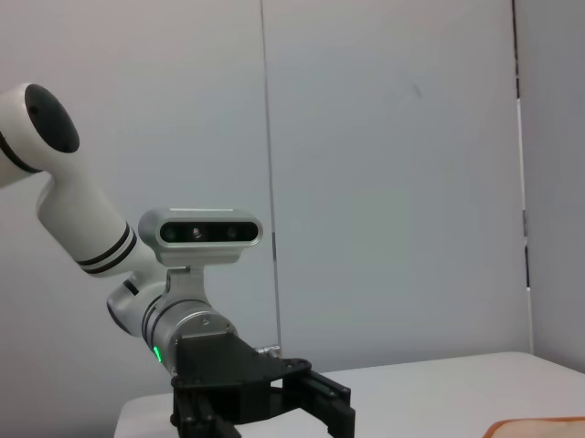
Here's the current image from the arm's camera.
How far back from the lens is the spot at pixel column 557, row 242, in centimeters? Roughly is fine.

82 centimeters

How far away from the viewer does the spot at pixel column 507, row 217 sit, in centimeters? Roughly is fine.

89 centimeters

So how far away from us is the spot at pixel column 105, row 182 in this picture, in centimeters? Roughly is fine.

78 centimeters

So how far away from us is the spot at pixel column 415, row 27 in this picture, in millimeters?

856 millimeters

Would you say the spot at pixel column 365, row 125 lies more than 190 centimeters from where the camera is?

No

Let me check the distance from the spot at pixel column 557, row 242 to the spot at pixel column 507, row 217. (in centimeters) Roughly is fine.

9 centimeters

